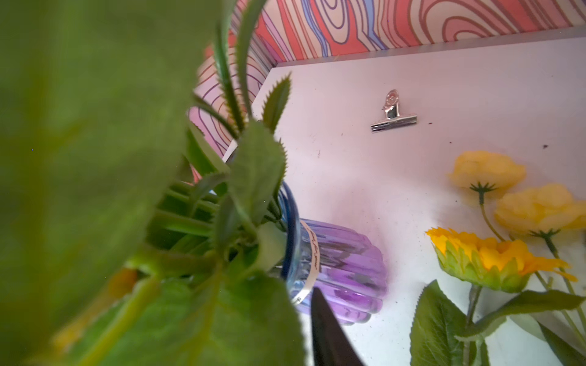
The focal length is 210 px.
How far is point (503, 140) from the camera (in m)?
0.244
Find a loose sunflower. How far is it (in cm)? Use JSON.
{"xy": [487, 256], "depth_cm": 16.8}
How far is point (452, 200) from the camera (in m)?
0.248
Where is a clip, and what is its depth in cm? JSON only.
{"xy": [392, 117], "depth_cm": 33.0}
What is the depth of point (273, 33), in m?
0.529
